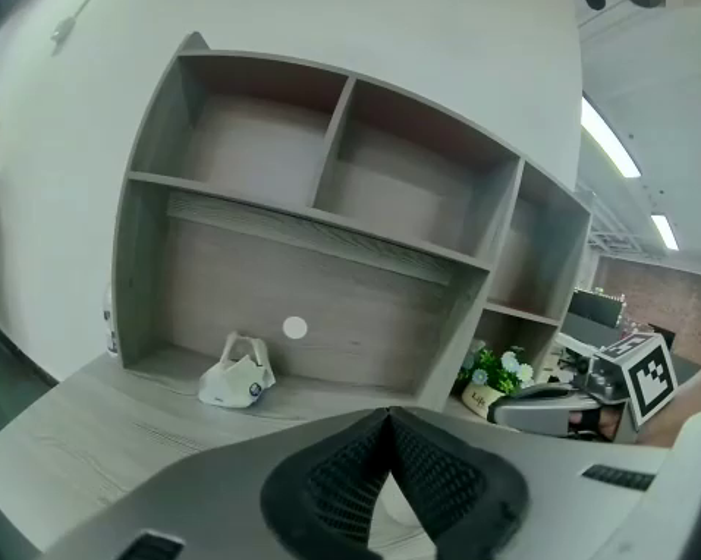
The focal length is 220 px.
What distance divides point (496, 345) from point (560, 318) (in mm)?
190

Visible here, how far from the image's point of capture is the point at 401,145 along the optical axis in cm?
40.9

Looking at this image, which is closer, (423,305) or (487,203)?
(487,203)

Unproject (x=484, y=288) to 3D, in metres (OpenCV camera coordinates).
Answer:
(0.231, 0.012, 0.337)

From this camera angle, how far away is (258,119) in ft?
1.277

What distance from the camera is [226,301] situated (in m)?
0.449

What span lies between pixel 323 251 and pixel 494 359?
0.455 meters

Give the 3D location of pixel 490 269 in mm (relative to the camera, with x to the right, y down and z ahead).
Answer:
(236, -22, 327)

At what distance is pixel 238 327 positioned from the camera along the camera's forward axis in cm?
46.1

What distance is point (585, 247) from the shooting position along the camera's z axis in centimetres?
33.7

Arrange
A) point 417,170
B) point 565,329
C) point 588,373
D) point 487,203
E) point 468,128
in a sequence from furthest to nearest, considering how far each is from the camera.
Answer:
point 565,329
point 417,170
point 487,203
point 468,128
point 588,373

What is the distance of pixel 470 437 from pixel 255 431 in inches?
14.53

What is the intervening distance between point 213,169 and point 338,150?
25.3 cm

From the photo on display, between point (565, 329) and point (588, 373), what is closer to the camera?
point (588, 373)

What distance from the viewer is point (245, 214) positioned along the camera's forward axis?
41.2cm

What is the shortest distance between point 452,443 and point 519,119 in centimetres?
72.4

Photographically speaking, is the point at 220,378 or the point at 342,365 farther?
the point at 342,365

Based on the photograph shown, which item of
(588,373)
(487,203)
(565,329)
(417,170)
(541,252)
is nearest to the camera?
(588,373)

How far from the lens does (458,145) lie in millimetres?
355

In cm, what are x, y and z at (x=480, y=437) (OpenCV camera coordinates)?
(4.3, 5.6, 5.8)

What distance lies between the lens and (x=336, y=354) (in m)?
0.486

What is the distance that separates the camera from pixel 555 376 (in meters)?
2.189

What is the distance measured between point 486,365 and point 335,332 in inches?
14.17
